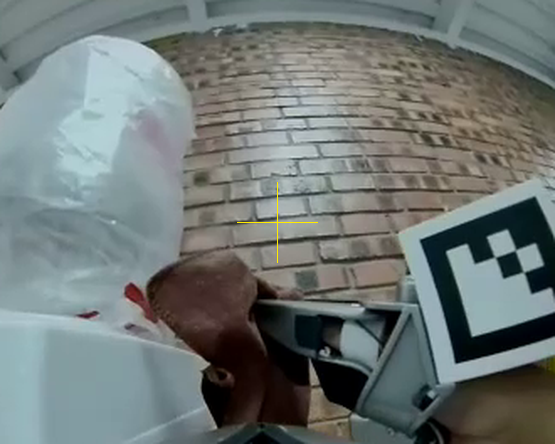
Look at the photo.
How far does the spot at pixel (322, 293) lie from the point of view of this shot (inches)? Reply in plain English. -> It's 19 inches away.
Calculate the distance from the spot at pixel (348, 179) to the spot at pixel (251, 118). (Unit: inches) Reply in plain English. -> It's about 14 inches.
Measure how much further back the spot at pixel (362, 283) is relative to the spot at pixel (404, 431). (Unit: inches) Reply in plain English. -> By about 16 inches.
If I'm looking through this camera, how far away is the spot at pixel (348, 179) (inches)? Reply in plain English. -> Roughly 26 inches from the viewpoint.
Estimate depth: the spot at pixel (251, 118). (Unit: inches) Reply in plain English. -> 31 inches.
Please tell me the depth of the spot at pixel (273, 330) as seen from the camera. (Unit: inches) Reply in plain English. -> It's about 6 inches away.
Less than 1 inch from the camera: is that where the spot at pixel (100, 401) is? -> no
